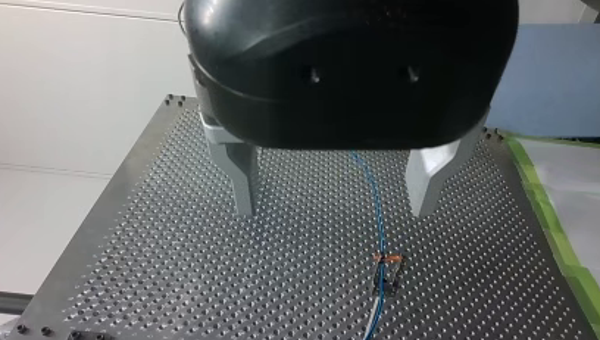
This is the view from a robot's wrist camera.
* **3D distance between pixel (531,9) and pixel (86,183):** 1.8 metres
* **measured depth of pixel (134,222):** 0.7 metres
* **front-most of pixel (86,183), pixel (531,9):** pixel (531,9)
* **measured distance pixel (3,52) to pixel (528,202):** 1.7 metres
